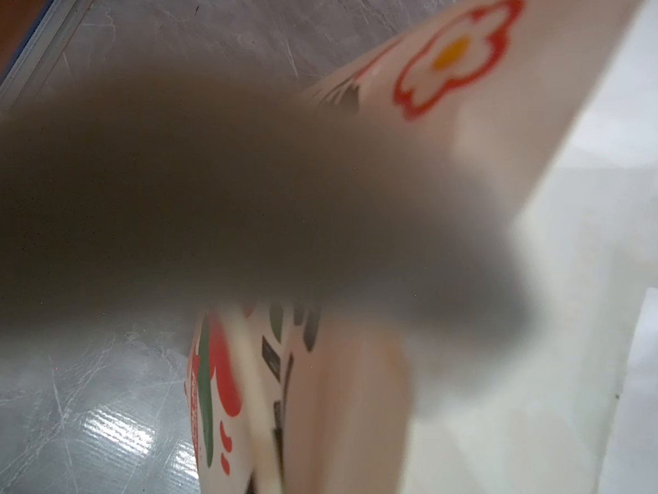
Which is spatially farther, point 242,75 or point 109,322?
point 242,75

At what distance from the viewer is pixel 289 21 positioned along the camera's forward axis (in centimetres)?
36.2

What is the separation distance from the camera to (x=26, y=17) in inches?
11.32

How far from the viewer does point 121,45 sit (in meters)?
0.309

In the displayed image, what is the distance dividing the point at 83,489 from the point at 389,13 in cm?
50.6

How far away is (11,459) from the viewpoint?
10.63 inches

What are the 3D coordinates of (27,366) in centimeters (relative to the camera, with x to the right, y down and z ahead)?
(-24.4, 9.1, 27.6)

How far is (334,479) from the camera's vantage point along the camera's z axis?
0.073 metres

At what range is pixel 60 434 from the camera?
0.925 ft

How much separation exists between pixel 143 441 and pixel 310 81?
344 millimetres

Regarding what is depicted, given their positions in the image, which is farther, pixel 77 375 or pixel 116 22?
pixel 116 22

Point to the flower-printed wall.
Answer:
(456, 44)

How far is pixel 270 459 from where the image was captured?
0.264ft

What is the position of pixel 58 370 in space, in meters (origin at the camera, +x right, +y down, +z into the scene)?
(-0.222, 0.095, 0.283)

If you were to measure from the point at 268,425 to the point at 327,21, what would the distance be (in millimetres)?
392

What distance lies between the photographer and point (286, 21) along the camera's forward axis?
361mm

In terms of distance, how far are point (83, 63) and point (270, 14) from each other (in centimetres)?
17.8
